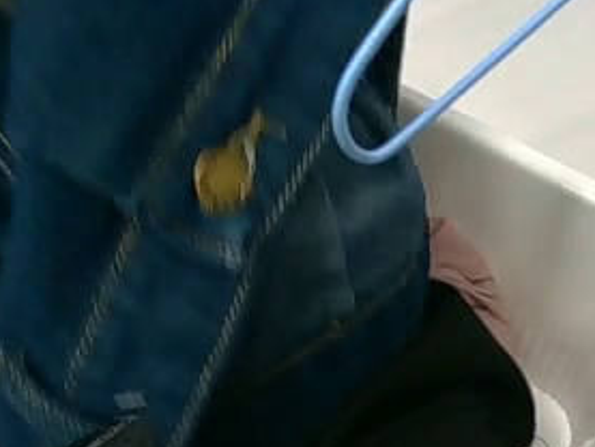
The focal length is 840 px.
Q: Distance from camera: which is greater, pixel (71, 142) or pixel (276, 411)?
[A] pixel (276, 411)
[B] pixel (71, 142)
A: [A]
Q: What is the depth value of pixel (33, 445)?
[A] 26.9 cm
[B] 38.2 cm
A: [A]
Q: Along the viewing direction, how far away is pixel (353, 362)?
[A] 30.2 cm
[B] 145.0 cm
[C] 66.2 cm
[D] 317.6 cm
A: [A]
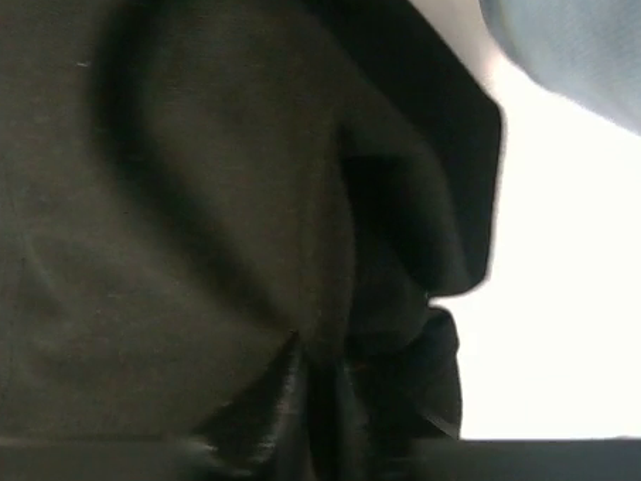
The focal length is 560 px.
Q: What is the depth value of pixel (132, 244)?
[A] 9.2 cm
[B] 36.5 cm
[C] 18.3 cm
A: [C]
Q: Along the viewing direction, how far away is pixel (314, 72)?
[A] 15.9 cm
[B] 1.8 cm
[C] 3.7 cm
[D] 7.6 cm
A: [A]
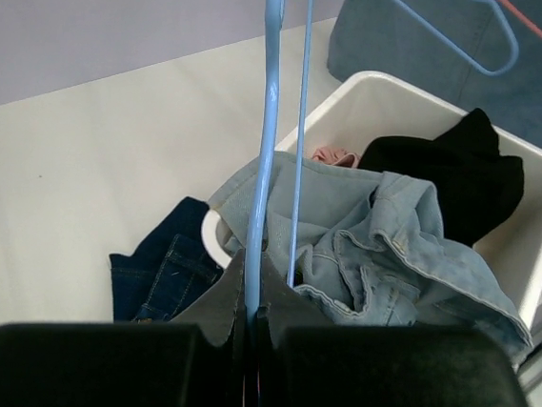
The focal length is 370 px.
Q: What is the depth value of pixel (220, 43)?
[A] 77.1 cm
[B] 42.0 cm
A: [A]
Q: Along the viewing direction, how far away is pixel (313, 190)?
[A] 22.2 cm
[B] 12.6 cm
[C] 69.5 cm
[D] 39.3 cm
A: [D]
